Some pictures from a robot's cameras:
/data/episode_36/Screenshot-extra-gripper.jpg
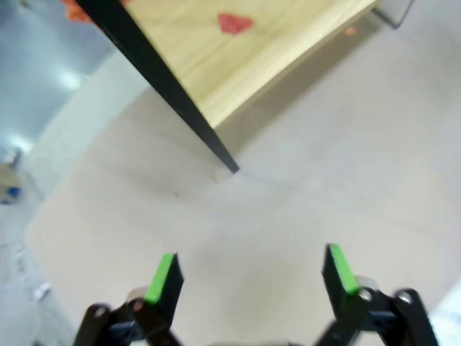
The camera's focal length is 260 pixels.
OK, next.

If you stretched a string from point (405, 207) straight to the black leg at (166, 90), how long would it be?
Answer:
36.2 centimetres
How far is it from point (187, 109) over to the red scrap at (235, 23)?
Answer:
12.3 centimetres
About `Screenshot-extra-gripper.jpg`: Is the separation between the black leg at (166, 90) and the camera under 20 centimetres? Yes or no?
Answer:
yes
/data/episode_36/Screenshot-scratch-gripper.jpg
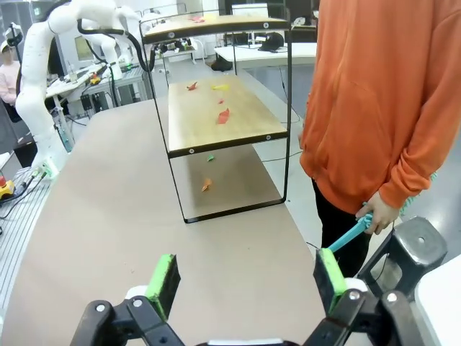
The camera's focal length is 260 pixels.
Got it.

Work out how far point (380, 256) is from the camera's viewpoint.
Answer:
106.5 centimetres
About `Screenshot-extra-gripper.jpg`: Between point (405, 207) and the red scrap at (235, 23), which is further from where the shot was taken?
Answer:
point (405, 207)
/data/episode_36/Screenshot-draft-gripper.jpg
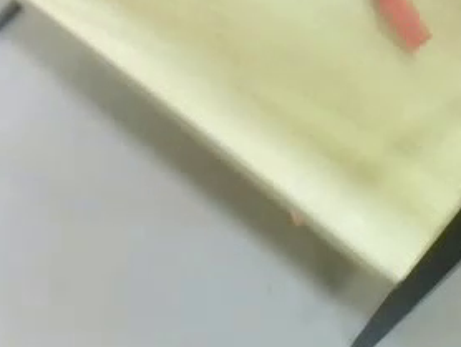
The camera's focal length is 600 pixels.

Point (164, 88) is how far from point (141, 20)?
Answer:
4.1 centimetres
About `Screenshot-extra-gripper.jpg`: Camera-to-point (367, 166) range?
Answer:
33.7 centimetres
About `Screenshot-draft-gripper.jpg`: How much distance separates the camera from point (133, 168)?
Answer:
43.0 centimetres
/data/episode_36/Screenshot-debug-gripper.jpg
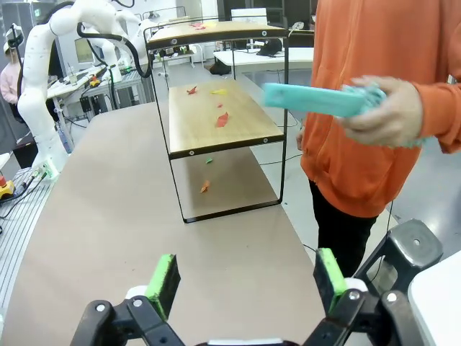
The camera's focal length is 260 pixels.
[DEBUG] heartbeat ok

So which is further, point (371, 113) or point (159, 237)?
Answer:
point (159, 237)
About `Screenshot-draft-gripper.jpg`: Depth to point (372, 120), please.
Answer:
25.1 centimetres
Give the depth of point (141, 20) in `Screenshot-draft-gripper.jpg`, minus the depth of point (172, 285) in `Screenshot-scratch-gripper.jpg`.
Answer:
15.5 centimetres
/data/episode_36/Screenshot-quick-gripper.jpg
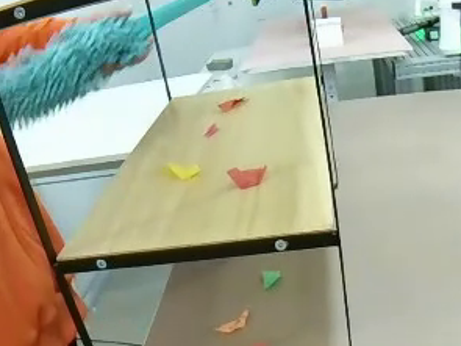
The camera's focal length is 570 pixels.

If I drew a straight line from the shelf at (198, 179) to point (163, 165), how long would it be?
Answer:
5.9 centimetres
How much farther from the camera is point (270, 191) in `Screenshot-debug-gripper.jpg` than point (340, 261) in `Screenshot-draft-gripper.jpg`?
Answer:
17.8 centimetres
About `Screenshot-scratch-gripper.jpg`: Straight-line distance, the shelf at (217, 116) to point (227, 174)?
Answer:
16.5 centimetres
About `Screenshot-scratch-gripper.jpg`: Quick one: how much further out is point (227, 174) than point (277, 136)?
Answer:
18.8 centimetres
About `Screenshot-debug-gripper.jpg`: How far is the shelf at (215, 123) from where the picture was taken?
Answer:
50.1 centimetres
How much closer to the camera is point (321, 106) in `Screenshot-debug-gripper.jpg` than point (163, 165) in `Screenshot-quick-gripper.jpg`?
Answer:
21.0 centimetres
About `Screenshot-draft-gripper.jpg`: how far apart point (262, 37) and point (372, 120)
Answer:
6.4 centimetres
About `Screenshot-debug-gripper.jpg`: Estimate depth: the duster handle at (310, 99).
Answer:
30.8 centimetres
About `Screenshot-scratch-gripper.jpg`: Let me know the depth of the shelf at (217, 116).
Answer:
49.5 centimetres
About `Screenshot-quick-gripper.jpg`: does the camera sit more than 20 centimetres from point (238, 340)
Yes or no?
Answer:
yes
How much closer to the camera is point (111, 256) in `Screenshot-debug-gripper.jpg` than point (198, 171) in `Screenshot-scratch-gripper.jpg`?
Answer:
18.0 centimetres
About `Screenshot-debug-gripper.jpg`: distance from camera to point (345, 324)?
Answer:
7.7 centimetres
